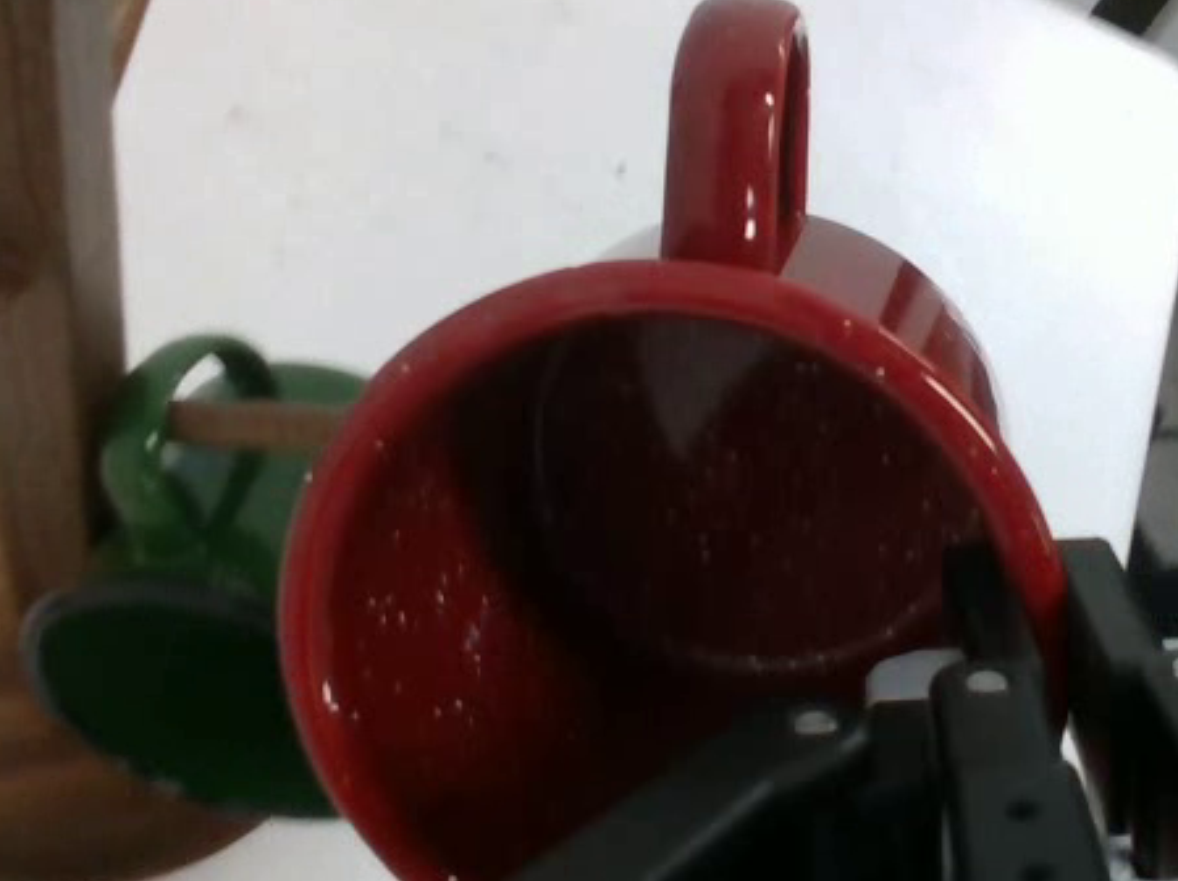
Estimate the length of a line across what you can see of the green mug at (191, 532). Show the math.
Actual size ≈ 10.8 cm
Edge pixels: (173, 790), (206, 335)
Apparent size = √((206 − 173)² + (790 − 335)²) = 456 px
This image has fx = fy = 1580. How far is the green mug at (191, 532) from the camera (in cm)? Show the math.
Distance from the camera = focal length × actual size / apparent size = 1580 × 10.8 / 456 = 37.4 cm
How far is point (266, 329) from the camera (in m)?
0.513
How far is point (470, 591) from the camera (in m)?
0.229
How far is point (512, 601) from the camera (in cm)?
23.8
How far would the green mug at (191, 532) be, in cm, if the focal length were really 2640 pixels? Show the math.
Distance from the camera = focal length × actual size / apparent size = 2640 × 10.8 / 456 = 62.5 cm
